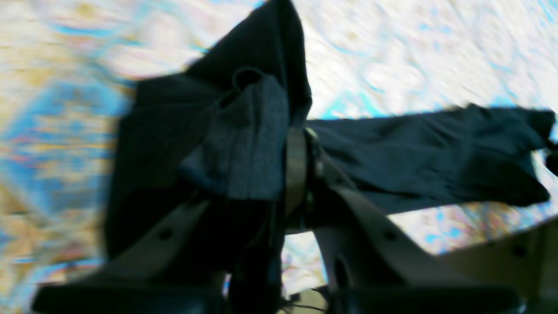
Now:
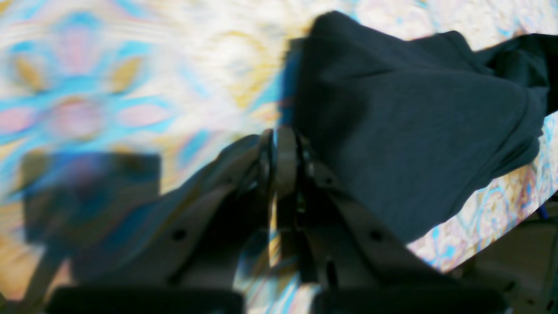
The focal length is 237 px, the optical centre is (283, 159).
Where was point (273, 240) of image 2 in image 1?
hidden
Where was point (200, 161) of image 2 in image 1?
hidden
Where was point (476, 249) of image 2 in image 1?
[487, 239]
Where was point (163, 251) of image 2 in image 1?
on the gripper
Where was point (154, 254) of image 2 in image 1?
on the gripper
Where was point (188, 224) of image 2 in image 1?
on the gripper
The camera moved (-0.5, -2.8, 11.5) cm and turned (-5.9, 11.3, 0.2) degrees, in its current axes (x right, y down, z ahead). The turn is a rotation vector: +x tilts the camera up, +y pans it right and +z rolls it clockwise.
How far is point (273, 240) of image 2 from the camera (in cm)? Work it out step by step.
Match in image 1: hidden, so can't triangulate
Depth by eye ≈ 13.5 cm
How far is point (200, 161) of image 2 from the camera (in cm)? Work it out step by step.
Match in image 1: hidden, so can't triangulate
Depth by eye ≈ 11.3 cm
